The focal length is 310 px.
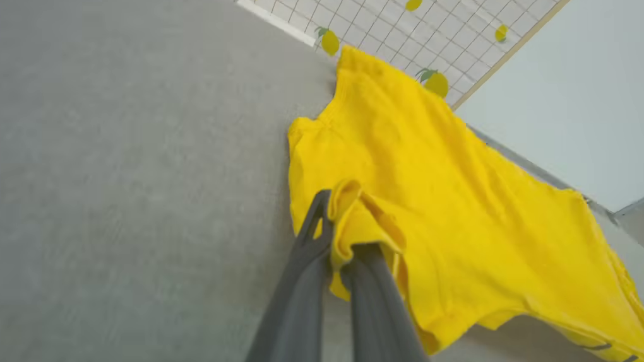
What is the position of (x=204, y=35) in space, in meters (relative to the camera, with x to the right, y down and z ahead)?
(-0.105, -0.131, 0.274)

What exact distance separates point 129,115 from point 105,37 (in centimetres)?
8.1

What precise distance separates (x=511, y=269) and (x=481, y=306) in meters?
0.068

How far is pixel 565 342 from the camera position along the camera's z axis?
0.845ft

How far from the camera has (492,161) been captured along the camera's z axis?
332mm

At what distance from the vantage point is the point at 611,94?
938 millimetres

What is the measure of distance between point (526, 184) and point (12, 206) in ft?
1.425

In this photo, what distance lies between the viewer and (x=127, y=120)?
0.622 feet

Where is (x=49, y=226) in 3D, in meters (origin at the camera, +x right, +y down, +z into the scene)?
(-0.129, 0.022, 0.142)

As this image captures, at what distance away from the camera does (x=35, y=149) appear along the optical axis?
0.517 ft

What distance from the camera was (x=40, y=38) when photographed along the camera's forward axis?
19.8 centimetres

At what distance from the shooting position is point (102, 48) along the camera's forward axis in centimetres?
21.4

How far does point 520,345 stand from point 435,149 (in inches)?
7.04

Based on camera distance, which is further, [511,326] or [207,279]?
[511,326]

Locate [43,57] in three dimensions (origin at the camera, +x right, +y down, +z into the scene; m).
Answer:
(-0.180, -0.080, 0.191)

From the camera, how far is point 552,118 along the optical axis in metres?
1.043

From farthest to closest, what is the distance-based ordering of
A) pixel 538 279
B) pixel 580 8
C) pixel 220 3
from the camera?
pixel 580 8, pixel 220 3, pixel 538 279

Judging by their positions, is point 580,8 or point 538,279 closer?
point 538,279

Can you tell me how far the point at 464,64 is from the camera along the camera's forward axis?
83.9 centimetres

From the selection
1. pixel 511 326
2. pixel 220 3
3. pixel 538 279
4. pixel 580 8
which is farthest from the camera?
pixel 580 8

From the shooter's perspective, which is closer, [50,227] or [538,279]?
[50,227]

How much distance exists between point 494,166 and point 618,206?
1.588 m

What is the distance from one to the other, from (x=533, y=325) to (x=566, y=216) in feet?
0.557
